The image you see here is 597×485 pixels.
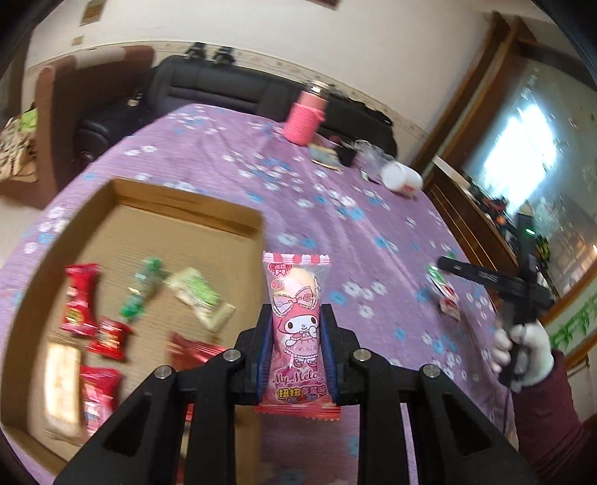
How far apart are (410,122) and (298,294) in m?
2.05

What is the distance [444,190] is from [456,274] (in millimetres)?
1280

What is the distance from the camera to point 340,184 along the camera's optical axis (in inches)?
19.67

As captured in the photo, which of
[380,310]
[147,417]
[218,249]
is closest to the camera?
[147,417]

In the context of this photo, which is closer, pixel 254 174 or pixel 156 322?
pixel 156 322

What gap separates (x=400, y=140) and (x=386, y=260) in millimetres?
1795

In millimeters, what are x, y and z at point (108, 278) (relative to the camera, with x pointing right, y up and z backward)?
(-179, -26, -163)

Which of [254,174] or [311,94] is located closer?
[254,174]

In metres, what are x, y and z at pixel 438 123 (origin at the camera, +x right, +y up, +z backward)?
(1.088, 0.985, -1.320)

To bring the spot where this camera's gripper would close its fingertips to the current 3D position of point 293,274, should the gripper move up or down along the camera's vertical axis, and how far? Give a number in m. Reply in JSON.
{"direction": "up", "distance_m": 0.022}

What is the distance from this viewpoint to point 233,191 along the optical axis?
1.063 feet

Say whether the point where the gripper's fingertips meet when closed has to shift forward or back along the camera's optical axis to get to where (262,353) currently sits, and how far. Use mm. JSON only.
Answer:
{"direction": "back", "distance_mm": 48}

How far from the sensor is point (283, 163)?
0.46 meters

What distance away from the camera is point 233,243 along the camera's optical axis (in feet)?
0.85

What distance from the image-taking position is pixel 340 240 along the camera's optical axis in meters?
0.35

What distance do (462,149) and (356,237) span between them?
1513mm

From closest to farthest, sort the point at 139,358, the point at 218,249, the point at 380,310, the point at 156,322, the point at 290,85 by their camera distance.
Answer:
1. the point at 139,358
2. the point at 156,322
3. the point at 218,249
4. the point at 380,310
5. the point at 290,85

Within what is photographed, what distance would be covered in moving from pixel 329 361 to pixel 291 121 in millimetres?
605

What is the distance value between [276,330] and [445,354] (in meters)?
0.31

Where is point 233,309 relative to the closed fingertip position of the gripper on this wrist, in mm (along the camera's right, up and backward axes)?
(-59, -20, -74)

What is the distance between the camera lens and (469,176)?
123.5 cm

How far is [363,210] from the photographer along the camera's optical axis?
45.1 centimetres

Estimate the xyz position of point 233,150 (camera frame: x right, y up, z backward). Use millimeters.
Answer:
(-127, 200, -414)

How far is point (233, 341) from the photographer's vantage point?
18.3 cm

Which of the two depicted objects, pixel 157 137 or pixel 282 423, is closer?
pixel 282 423

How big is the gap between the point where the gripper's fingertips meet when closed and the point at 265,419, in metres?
0.11

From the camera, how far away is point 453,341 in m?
0.30
